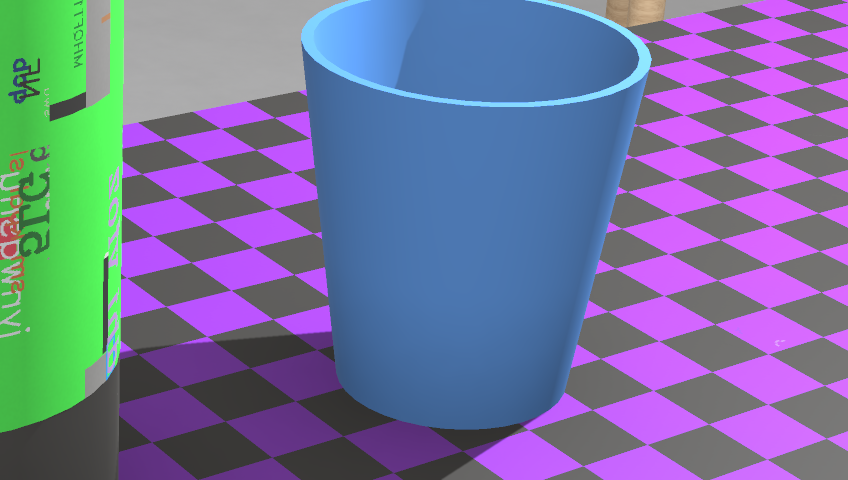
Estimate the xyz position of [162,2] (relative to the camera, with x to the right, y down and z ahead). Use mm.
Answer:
(-320, -290, 2834)

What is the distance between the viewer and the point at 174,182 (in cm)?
71.5

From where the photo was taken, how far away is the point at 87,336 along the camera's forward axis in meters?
0.494

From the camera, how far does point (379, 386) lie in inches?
22.90

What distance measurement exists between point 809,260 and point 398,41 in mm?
159

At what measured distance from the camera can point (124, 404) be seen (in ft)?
1.909

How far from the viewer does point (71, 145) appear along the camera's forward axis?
0.471m

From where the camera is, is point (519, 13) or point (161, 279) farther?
point (161, 279)

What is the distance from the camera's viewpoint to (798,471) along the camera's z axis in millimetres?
572

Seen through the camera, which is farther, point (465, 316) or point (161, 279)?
point (161, 279)

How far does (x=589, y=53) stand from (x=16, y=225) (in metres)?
0.186

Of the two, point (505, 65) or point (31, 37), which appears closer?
point (31, 37)

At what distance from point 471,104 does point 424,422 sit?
9.1cm

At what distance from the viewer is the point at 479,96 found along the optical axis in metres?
0.615

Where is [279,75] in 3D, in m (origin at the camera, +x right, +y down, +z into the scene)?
(-0.164, -0.186, 2.624)

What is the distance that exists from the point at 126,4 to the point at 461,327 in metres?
2.305

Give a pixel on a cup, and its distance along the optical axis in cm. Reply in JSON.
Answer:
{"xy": [465, 195], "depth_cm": 54.5}

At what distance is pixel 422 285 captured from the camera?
1.837 ft
